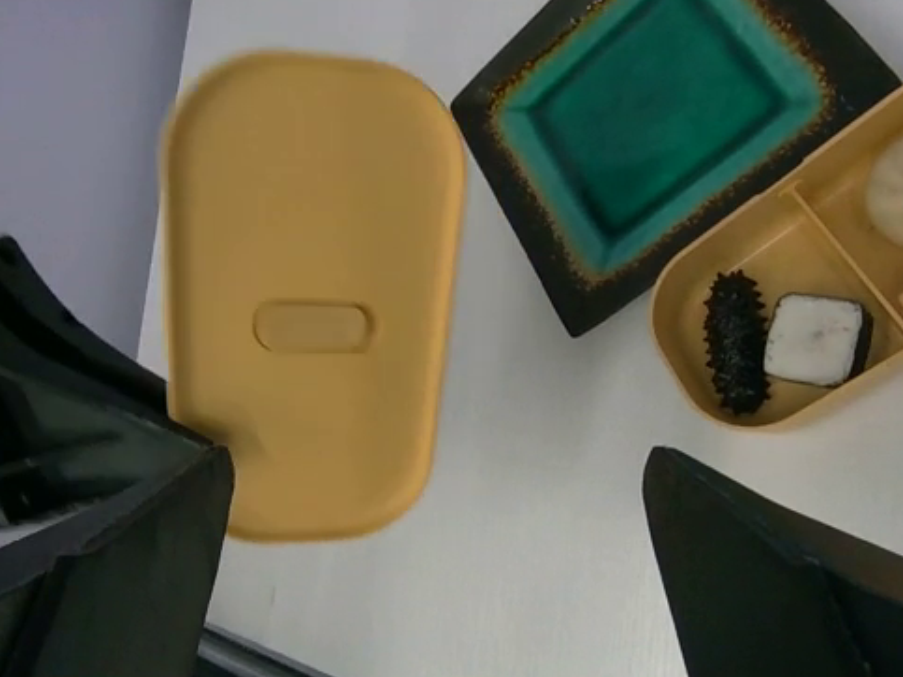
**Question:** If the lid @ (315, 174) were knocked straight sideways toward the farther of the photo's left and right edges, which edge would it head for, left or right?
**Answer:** Right.

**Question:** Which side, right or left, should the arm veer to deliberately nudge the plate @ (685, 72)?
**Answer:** Right.

